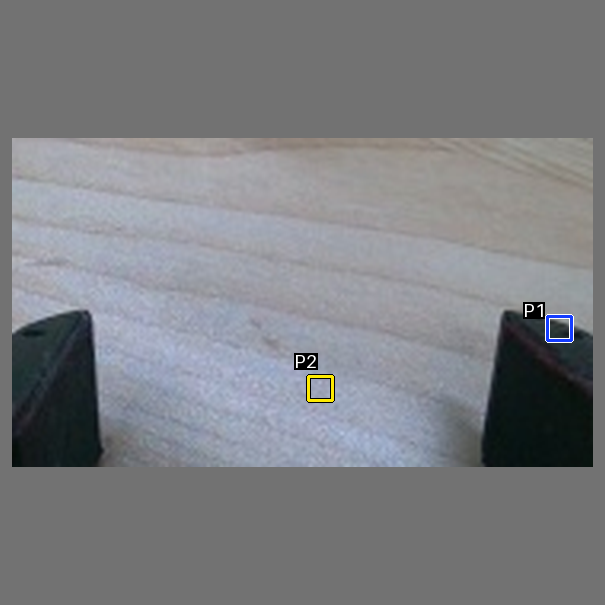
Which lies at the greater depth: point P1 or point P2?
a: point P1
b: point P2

b

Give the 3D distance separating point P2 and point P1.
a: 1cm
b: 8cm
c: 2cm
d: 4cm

d

